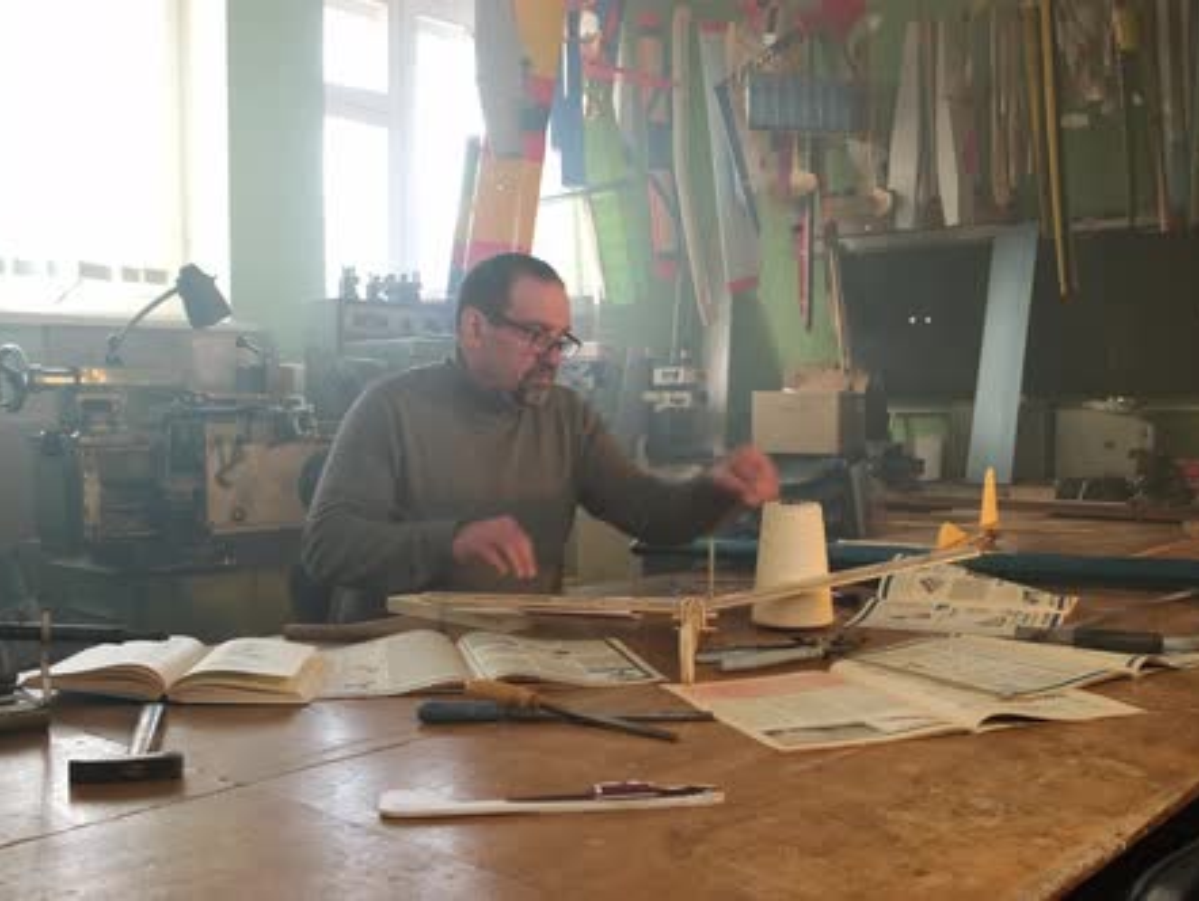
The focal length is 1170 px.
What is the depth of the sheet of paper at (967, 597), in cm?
177.0
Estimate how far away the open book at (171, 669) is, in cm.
131.2
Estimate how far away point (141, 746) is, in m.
1.022
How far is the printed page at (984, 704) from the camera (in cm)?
122.3
